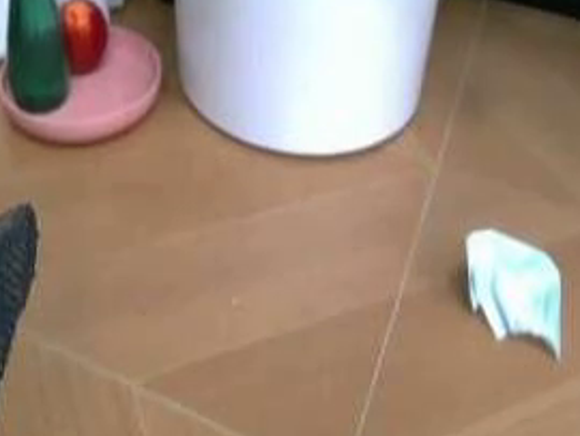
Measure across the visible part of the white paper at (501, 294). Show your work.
Actual size ≈ 9.5 cm
Edges: (468, 296), (558, 292)
Size in the image = √((558 - 468)² + (296 - 292)²) = 90 px
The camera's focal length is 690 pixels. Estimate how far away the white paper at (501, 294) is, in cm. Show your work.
Depth = focal length × actual size / size in the image = 690 × 9.5 / 90 = 72.8 cm
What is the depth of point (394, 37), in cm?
81.5
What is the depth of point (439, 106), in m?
0.958
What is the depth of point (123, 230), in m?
0.765
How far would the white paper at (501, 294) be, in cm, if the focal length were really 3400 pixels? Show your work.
Depth = focal length × actual size / size in the image = 3400 × 9.5 / 90 = 358.9 cm
